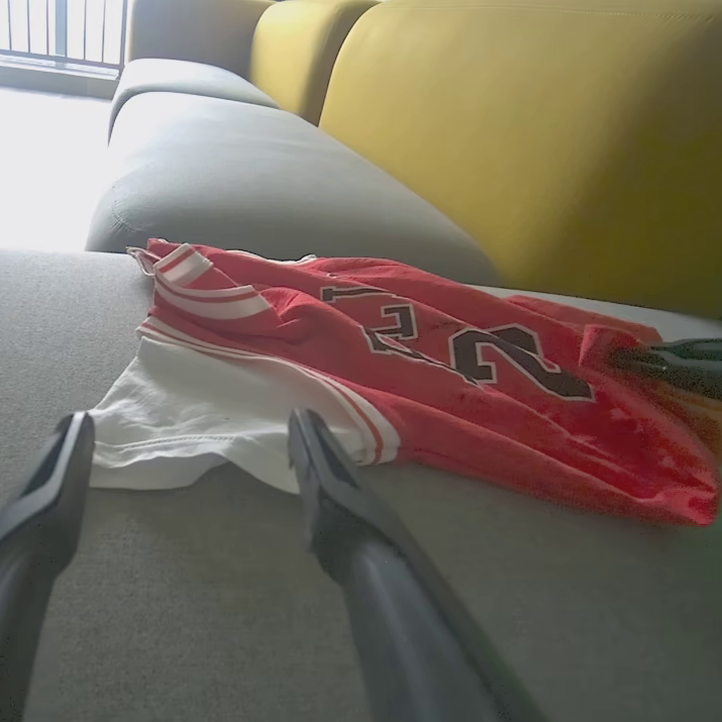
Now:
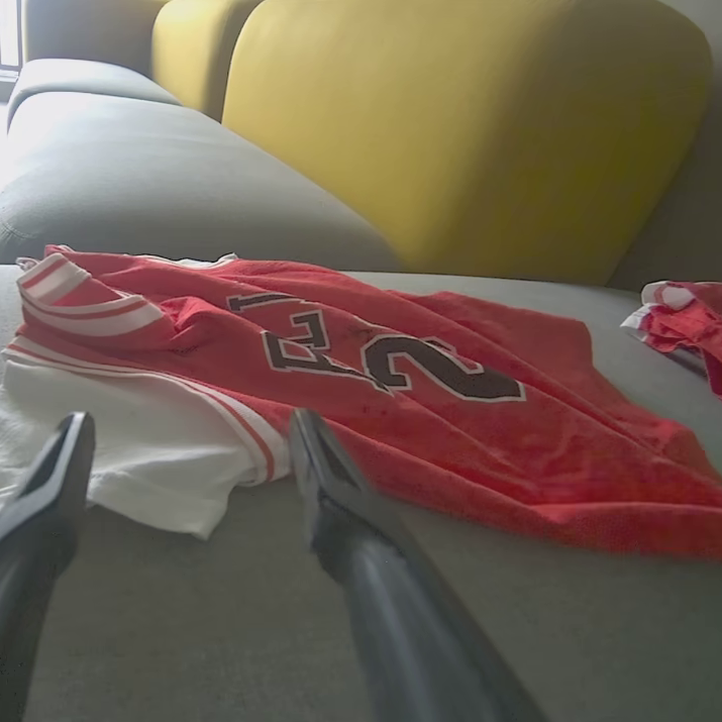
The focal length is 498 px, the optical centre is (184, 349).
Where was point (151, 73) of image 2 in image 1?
[251, 75]
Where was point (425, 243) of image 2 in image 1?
[529, 261]
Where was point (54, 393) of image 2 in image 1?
[182, 368]
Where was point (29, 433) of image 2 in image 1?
[163, 399]
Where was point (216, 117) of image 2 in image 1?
[314, 121]
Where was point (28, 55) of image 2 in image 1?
[131, 54]
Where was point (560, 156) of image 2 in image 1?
[685, 180]
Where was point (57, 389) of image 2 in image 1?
[184, 364]
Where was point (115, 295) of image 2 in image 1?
[231, 283]
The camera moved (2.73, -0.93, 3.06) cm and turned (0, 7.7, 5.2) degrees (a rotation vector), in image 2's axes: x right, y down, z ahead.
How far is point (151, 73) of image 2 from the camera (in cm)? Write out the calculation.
Match in image 1: (251, 75)
Lens distortion: small
Without the rotation = (251, 75) rotated by (0, -7.7, -5.2) degrees = (159, 75)
Parallax in x = 159 - 151 = 8 px, too small to triangulate
Depth by eye ≈ 234.1 cm
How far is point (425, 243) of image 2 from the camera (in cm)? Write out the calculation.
Match in image 1: (529, 261)
Lens distortion: too large to triangulate
Depth by eye ≈ 70.2 cm
